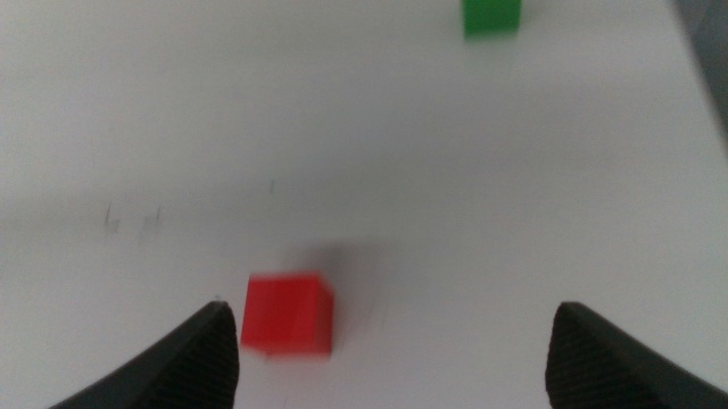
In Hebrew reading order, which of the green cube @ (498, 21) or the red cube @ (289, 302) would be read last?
the red cube
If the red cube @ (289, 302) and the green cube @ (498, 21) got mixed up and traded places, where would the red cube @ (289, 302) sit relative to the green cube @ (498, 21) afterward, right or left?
right
